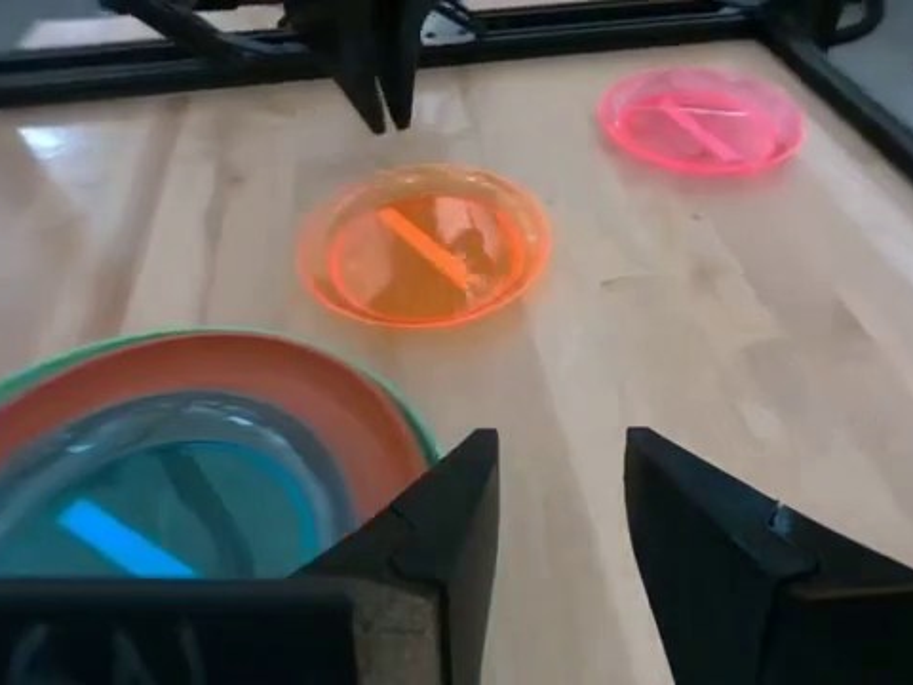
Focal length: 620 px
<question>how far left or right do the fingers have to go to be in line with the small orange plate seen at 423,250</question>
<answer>Left by 60 mm</answer>
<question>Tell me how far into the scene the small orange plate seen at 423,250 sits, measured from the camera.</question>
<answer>397 mm</answer>
